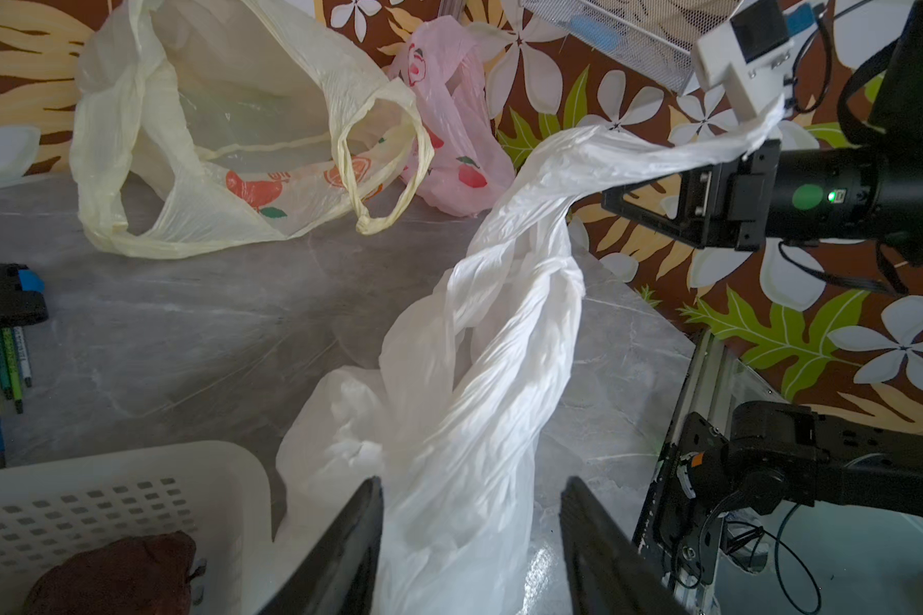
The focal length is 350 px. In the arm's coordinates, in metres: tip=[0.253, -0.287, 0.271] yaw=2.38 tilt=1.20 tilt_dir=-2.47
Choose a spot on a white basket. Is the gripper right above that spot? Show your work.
White basket: pixel (59, 508)
Spot straight below the gripper: (359, 577)
Offset right in the image ≈ -0.172 m
Offset up in the image ≈ 0.018 m
Image right, in the arm's axes = (cos(yaw), sin(yaw)) = (cos(2.38), sin(2.38)) = (-0.724, 0.690)
Image up, in the arm's axes = (-sin(yaw), cos(yaw)) = (-0.690, -0.724)
Move = offset right × image right + offset up × image up = -0.172 × (-0.724, 0.690) + 0.018 × (-0.690, -0.724) = (0.112, -0.132) m
Target = tip + move = (0.253, -0.287) + (0.112, -0.132) = (0.365, -0.419) m
Distance to move = √(0.112² + (-0.132)²) = 0.173 m
Lined up (within 0.02 m)? 0.173 ≥ 0.02, so no
